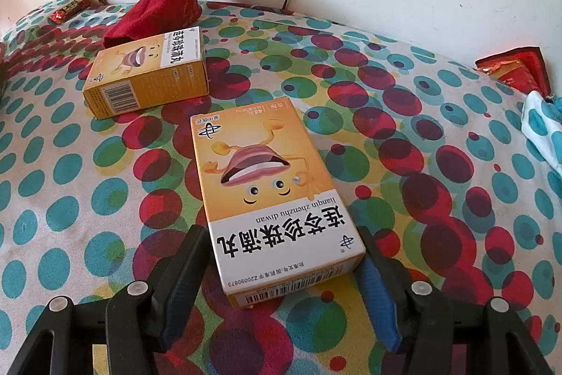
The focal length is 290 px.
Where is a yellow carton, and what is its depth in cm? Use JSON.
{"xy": [283, 233], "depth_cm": 9.5}
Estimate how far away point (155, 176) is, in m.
0.145
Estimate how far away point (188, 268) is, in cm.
8.4
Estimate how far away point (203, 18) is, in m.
0.263
